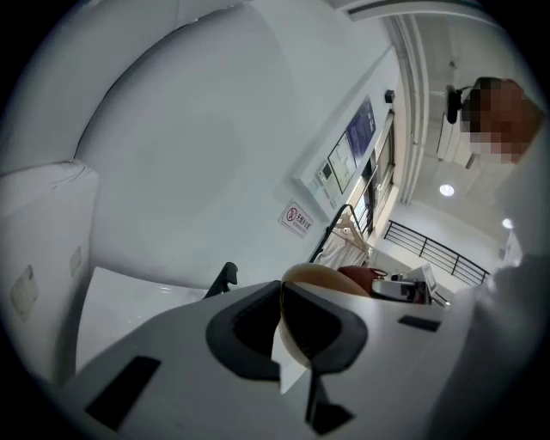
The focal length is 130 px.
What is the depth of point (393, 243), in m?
3.429
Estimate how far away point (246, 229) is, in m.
0.474
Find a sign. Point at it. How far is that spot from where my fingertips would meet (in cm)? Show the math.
Where the fingertips would meet: at (285, 278), depth ≈ 11.0 cm
Sign: at (293, 217), depth ≈ 61.5 cm
Ahead = object depth - fingertip depth = 61.5 - 11.0 = 50.5 cm
Right of the fingertips ≈ 7.2 cm
Down from the fingertips ≈ -6.1 cm
Straight-line distance = √(ahead² + right² + down²) = √(50.5² + 7.2² + (-6.1)²) = 51.4 cm
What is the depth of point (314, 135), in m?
0.493
